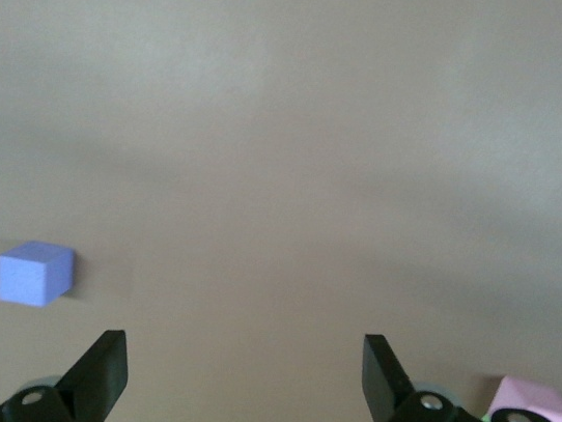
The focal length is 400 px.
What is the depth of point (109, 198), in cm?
51.4
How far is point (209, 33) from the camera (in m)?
0.461
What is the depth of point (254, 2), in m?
0.450
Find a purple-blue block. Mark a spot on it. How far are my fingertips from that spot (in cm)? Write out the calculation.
Where the fingertips would meet: at (245, 354), depth ≈ 16.4 cm
Purple-blue block: at (35, 273), depth ≈ 48.0 cm
Ahead = object depth - fingertip depth = 48.0 - 16.4 = 31.6 cm
Right of the fingertips ≈ -27.3 cm
Down from the fingertips ≈ 2.3 cm
Distance = √(ahead² + right² + down²) = √(31.6² + (-27.3)² + 2.3²) = 41.8 cm
